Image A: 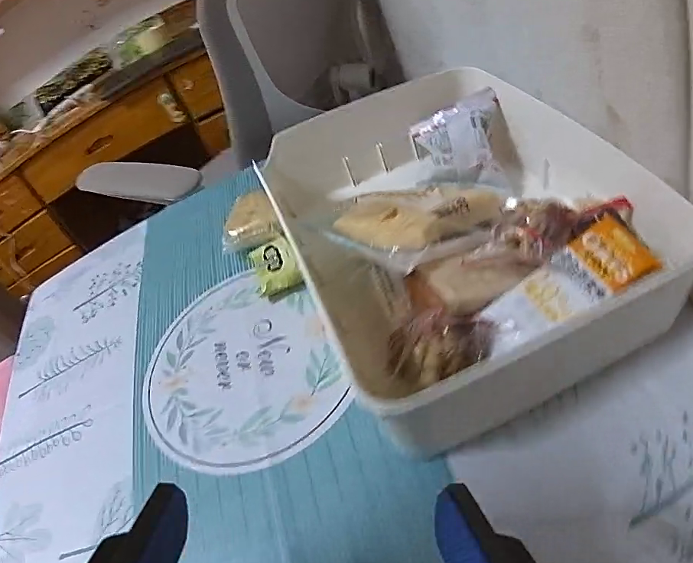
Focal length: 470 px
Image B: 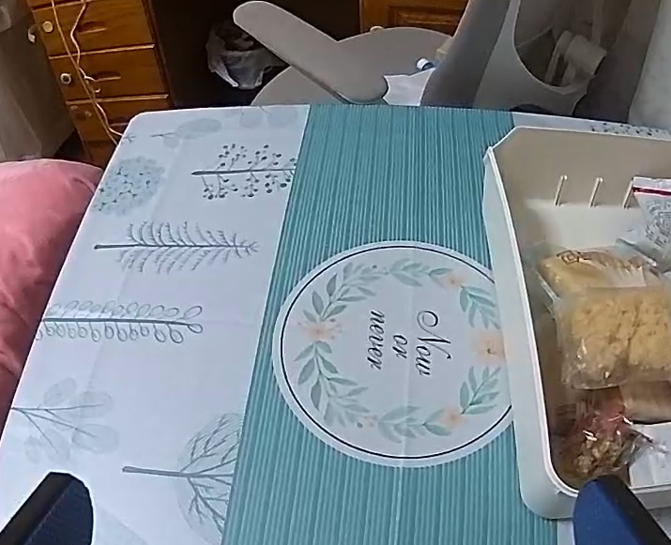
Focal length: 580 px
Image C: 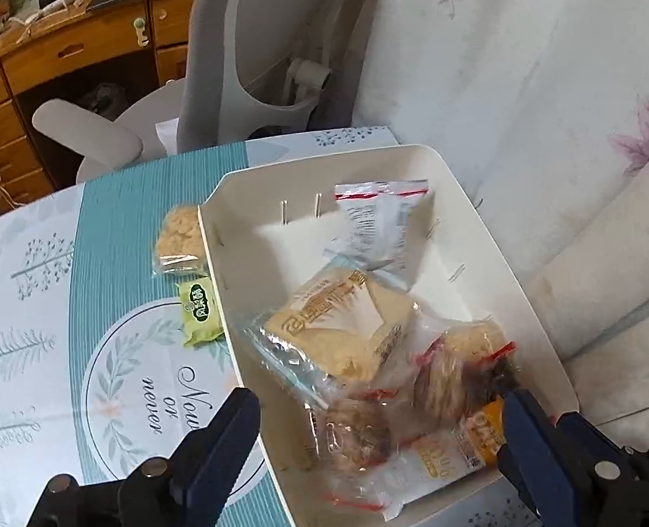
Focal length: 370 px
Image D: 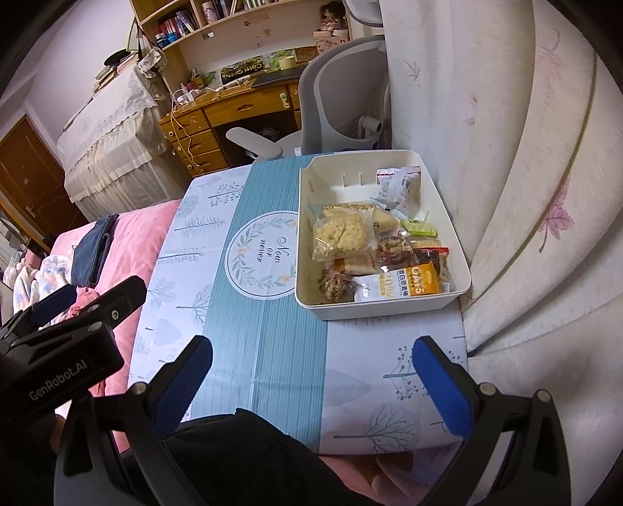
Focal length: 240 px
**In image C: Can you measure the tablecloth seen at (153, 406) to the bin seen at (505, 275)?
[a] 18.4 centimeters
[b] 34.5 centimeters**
[b]

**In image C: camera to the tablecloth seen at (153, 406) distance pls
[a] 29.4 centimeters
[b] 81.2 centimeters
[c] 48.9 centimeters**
[a]

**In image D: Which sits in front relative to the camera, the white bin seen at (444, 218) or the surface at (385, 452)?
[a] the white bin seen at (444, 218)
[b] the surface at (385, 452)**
[b]

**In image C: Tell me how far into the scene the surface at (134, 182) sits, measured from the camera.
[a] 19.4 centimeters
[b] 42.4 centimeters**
[b]

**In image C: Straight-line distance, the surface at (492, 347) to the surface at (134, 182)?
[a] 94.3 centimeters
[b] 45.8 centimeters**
[b]

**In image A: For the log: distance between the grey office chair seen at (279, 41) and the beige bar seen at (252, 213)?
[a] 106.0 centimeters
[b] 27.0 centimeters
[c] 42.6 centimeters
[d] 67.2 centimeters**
[b]

